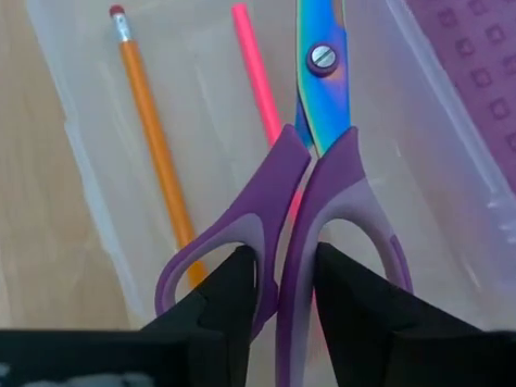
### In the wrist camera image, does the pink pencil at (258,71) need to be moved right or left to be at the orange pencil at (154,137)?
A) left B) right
A

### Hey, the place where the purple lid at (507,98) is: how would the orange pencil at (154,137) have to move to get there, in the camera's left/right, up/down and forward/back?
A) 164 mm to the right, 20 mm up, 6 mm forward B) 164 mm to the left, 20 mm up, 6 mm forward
A

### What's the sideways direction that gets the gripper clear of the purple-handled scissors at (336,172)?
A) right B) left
B

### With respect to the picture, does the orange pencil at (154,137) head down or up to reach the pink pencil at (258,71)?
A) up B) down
A

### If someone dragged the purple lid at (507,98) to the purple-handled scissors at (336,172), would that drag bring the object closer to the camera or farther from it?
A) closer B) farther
A

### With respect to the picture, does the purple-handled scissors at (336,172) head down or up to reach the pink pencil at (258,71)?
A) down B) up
B

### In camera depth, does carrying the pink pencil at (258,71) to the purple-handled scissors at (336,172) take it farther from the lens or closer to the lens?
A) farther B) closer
B

